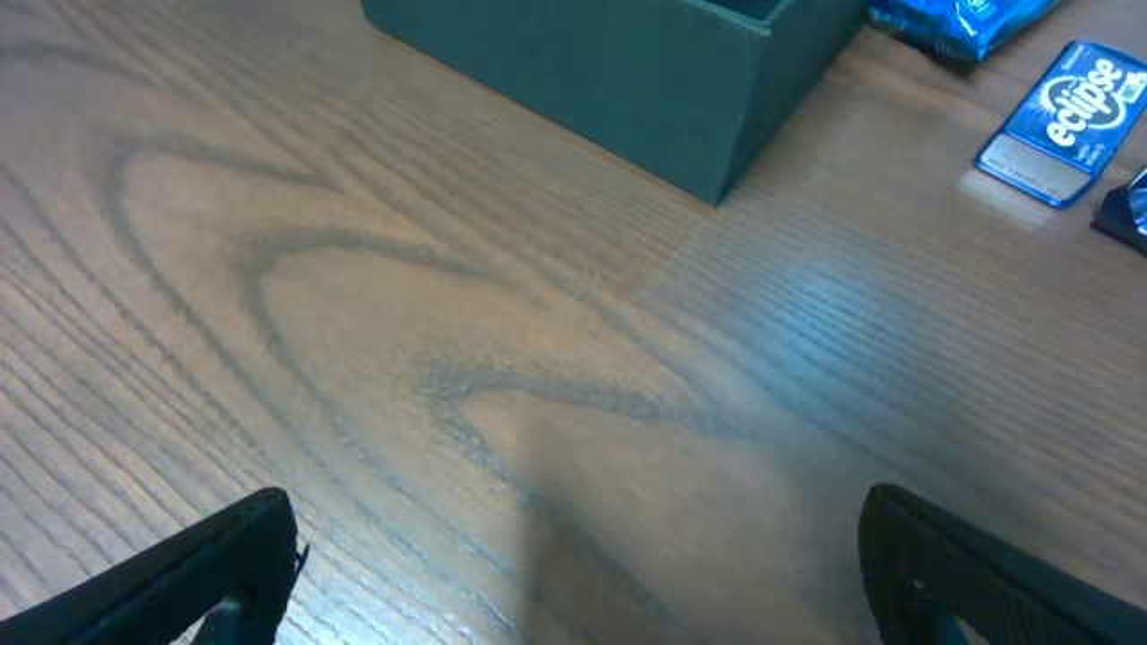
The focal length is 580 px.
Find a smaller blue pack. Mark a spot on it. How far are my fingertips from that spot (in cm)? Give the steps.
Where the fingertips would meet: pixel (566, 533), depth ≈ 9.5 cm
Smaller blue pack: pixel (1052, 146), depth ≈ 22.3 cm
Ahead = object depth - fingertip depth = 22.3 - 9.5 = 12.8 cm
Right of the fingertips ≈ 18.8 cm
Down from the fingertips ≈ -10.2 cm
Straight-line distance = √(ahead² + right² + down²) = √(12.8² + 18.8² + (-10.2)²) = 24.9 cm
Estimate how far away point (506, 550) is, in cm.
17.2
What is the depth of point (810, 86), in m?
0.27
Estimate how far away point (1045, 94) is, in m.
0.23
